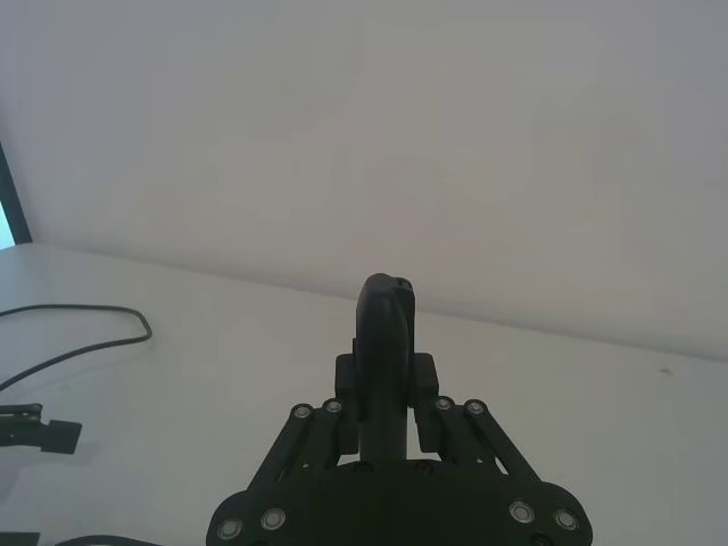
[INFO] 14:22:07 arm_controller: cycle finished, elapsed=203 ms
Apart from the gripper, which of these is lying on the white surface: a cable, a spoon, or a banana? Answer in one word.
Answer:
Cable
I want to know how far the spot at (370, 225) is from the camera. Report lengths in mm. Answer in a sentence.
Answer:
The camera sees the spot at (370, 225) at a depth of 541 millimetres.
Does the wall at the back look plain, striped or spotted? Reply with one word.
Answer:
Plain
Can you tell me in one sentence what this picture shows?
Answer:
A black robotic gripper with its fingers closed points across a mostly bare white surface toward a pale wall, with a dark cord and some dark hardware off to the left.
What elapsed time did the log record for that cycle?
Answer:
The log recorded an elapsed time of 203 ms.
